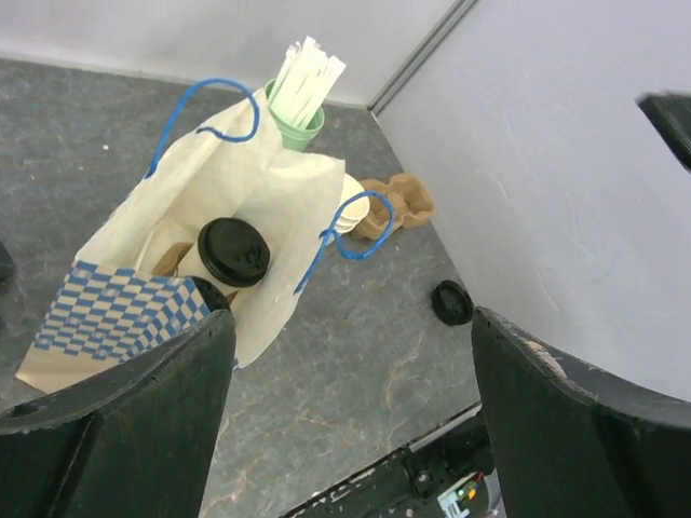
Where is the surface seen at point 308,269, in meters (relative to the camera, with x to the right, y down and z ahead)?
(-0.031, 0.009, 0.392)

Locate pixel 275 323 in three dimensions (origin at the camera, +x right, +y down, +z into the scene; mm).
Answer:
(-55, 51, 368)

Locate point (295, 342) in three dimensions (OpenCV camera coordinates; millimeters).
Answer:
(-74, 124, 692)

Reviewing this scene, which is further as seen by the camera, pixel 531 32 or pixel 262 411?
pixel 531 32

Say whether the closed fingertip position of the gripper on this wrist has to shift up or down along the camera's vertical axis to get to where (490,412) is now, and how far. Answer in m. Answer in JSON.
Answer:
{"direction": "down", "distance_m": 0.023}

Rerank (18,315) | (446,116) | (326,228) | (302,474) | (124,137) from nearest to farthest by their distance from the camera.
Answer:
(326,228), (18,315), (302,474), (124,137), (446,116)

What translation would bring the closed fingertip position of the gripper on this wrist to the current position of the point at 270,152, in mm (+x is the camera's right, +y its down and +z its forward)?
(-78, -127, 325)

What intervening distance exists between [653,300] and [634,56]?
1.345 ft

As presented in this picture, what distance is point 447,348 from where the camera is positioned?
2.853 feet

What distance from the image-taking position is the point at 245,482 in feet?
1.83

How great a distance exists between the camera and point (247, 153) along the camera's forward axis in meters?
0.48

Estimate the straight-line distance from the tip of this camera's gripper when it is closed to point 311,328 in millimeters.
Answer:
581

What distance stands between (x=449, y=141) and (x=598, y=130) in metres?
0.31

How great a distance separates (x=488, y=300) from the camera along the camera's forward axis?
1008mm

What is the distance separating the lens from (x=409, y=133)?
111.4 centimetres

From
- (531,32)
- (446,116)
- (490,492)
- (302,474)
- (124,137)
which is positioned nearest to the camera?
(302,474)

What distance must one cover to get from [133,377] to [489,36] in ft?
3.38

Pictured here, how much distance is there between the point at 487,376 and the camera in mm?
129

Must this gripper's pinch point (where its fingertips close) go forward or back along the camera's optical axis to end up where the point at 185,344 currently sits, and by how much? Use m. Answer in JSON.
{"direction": "back", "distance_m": 0.039}

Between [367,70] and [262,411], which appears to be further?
[367,70]

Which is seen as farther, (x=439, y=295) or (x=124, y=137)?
(x=439, y=295)

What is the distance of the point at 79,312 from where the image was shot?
14.18 inches

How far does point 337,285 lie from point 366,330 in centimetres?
9.1

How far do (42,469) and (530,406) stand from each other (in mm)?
86

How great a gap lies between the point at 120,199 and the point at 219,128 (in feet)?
0.94

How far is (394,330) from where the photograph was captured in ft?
2.69

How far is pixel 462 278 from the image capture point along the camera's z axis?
1043 millimetres
